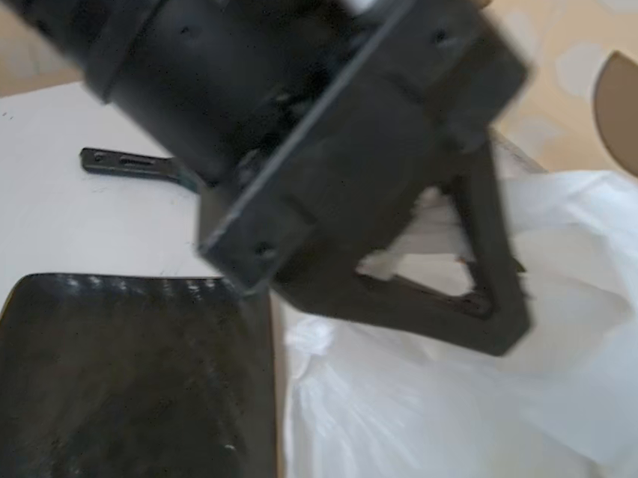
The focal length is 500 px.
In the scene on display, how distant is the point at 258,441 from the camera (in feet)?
1.051

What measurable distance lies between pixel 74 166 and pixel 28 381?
0.770 ft

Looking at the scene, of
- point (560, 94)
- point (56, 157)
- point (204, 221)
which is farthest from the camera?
point (560, 94)

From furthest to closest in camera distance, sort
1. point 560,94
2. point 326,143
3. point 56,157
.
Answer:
point 560,94, point 56,157, point 326,143

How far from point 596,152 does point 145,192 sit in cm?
45.9

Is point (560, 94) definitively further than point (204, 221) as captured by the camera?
Yes

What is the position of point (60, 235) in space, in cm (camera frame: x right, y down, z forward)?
(-23.3, -0.3, 42.3)

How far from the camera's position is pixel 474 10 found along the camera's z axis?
0.091m

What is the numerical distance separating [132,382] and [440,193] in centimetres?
26.7

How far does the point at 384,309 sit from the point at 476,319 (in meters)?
0.033

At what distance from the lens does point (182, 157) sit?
121 millimetres

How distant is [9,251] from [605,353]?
42.8 cm

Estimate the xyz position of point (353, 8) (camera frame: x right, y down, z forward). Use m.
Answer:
(0.007, -0.048, 0.114)

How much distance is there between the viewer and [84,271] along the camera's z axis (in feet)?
1.319

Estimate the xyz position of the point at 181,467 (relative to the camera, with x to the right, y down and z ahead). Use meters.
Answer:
(-0.086, 0.133, 0.304)

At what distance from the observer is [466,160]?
5.21 inches

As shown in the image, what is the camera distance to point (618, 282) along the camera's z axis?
0.158 metres

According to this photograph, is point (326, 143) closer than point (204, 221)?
Yes

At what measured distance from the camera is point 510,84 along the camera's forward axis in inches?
3.92

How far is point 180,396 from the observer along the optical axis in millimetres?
334

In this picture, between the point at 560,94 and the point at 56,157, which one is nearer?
the point at 56,157

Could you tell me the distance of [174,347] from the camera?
357 millimetres

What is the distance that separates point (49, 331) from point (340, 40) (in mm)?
325
